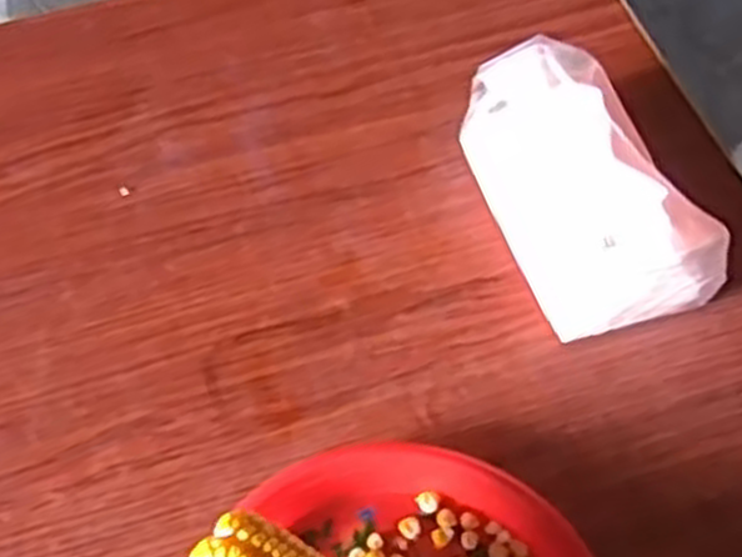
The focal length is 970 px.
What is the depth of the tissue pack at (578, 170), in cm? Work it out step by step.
Edge pixels: (517, 44), (663, 317)
Actual size ≈ 17.8 cm
Size in pixels = sqrt((663 - 517)^2 + (317 - 44)^2) = 310 px
Distance = focal length * actual size / size in pixels = 970 * 17.8 / 310 = 55.7 cm
